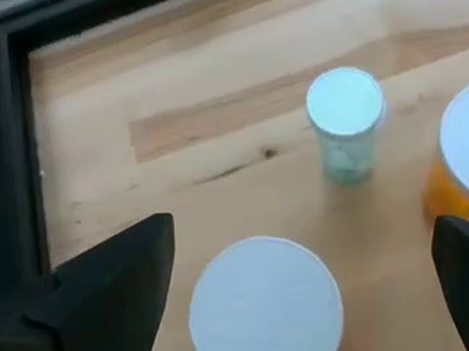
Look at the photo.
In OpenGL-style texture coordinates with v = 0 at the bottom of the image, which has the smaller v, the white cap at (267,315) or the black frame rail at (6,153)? The white cap
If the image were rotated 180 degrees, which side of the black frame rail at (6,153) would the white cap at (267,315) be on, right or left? Left
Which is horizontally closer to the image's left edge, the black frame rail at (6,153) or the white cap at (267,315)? The black frame rail
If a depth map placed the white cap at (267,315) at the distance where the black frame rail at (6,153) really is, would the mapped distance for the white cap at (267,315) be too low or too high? Too high
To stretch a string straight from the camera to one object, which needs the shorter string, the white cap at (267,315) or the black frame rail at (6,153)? The white cap
